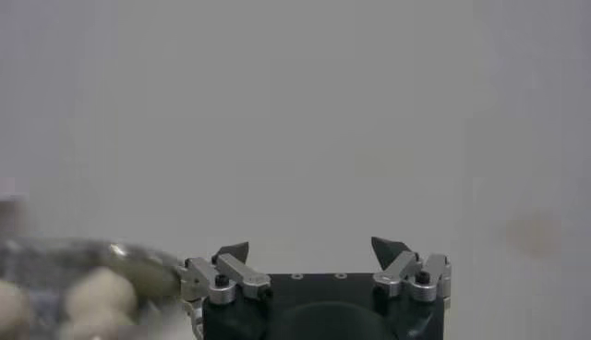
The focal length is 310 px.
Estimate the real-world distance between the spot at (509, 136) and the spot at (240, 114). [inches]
Around 19.0 in, point to point.

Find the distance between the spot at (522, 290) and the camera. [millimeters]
Around 456 mm.

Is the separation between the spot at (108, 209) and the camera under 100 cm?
yep

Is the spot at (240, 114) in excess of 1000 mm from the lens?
nope

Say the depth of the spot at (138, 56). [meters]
It's about 0.728 m away.

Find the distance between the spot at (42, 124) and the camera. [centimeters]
Close to 79.5 cm.

